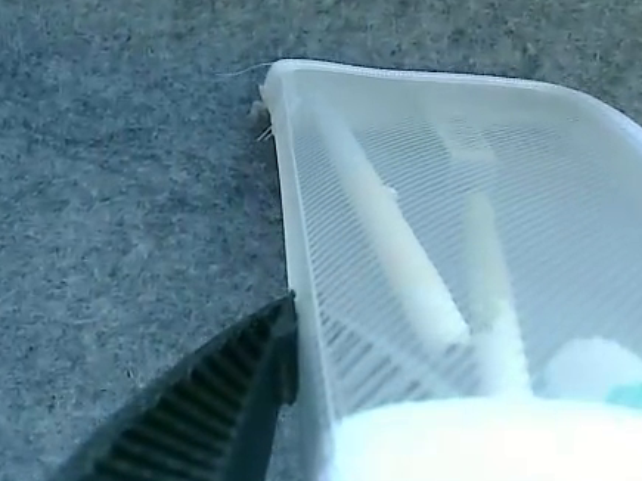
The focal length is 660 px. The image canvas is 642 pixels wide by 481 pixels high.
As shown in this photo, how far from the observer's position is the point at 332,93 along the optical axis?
250 millimetres

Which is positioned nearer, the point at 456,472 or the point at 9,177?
the point at 456,472

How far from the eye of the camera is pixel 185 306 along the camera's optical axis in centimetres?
25.2

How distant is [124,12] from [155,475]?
230mm

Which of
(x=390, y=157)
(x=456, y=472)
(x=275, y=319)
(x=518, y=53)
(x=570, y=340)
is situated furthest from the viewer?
(x=518, y=53)

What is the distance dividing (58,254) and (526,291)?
171mm

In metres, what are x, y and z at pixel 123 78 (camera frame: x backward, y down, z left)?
(-0.268, -0.065, 0.080)

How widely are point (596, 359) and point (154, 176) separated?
0.559 ft

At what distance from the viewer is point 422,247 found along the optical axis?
0.708 ft

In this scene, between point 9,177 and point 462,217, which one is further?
point 9,177

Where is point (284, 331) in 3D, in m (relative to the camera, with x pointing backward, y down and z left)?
(-0.131, 0.018, 0.007)

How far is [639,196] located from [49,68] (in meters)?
0.233

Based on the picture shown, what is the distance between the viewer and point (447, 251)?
22.0cm

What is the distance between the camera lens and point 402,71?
26.1 cm

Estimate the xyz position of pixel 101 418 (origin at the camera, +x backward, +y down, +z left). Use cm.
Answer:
(-24.5, 6.4, 8.0)

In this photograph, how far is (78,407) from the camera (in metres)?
0.245

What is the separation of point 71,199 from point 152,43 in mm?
72

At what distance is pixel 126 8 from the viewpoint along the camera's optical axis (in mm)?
273

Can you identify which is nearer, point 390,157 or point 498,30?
point 390,157

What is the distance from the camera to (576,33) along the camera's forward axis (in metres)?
0.282

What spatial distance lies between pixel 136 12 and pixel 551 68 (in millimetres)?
174

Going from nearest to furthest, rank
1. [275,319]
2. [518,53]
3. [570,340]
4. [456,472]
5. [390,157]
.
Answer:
[456,472]
[275,319]
[570,340]
[390,157]
[518,53]

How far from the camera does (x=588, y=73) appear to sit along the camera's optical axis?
0.278m
